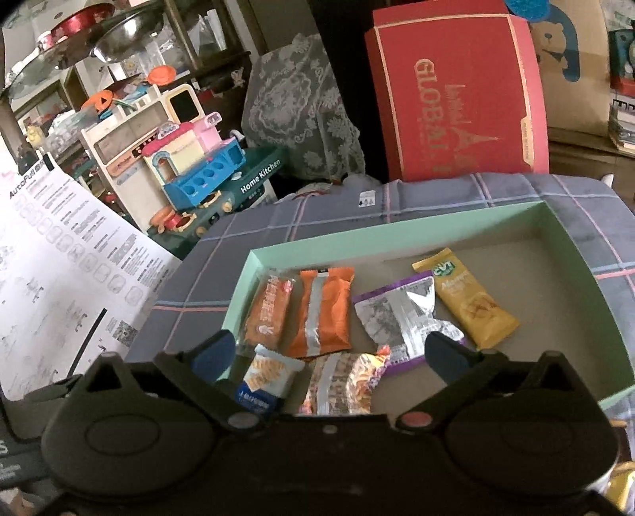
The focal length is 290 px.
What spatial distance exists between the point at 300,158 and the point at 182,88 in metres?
0.505

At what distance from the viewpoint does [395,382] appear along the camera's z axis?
0.831 ft

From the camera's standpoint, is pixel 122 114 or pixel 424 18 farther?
pixel 122 114

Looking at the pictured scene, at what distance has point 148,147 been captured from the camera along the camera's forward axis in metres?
0.698

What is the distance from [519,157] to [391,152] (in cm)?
26.8

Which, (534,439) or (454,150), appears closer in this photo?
(534,439)

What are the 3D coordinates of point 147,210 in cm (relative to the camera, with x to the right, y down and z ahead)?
(-58.6, -16.2, 81.4)

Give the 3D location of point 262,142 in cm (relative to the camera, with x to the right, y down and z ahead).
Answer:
(-25.8, -46.1, 106.4)

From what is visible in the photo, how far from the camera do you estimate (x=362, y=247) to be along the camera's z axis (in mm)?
354

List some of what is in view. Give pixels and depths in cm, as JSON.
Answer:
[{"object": "patterned snack bag", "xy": [341, 385], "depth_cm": 21.4}, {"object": "purple-and-silver pouch", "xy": [401, 322], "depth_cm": 26.2}, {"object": "yellow bar", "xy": [472, 310], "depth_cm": 26.5}]

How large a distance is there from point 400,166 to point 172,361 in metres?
0.577

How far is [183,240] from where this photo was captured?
2.308ft

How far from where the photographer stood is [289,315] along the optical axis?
34.5cm

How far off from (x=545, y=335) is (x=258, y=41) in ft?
4.788

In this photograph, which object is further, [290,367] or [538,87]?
[538,87]

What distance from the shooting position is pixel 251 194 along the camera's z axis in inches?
34.59

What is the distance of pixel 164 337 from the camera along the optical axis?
1.295 feet

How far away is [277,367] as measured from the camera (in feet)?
0.895
